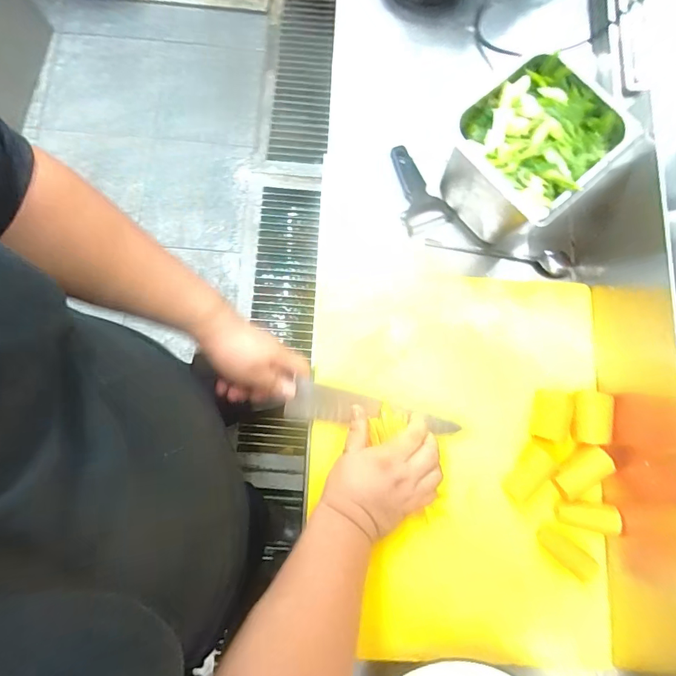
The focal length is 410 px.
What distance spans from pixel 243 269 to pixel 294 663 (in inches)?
49.80

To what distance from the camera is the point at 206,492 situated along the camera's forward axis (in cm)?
32.1

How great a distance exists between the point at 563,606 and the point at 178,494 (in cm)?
43.8

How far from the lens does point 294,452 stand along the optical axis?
1.299m

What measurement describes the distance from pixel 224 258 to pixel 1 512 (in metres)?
1.313

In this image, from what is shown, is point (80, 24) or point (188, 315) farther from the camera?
point (80, 24)

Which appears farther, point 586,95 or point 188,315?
point 586,95

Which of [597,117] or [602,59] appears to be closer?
[597,117]

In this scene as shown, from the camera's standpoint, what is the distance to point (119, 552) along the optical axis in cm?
22.5

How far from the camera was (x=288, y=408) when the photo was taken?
0.508 meters

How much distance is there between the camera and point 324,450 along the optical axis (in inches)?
19.11

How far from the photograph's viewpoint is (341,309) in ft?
1.690

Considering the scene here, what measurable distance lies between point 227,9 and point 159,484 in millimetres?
2071

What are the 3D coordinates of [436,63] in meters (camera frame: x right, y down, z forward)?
(0.163, -0.454, 0.678)

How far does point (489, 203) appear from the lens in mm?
502

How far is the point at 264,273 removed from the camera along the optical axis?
1.429 metres

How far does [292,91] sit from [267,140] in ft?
0.788

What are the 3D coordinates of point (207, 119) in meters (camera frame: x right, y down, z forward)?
(-0.498, -0.833, 1.566)

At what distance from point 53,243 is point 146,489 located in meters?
0.213

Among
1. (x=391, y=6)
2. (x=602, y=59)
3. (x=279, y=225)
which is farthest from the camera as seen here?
(x=279, y=225)

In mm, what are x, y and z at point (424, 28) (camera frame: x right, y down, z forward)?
(144, -512, 678)

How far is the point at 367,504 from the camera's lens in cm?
42.4

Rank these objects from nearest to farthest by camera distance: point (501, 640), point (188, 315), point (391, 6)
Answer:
point (188, 315)
point (501, 640)
point (391, 6)
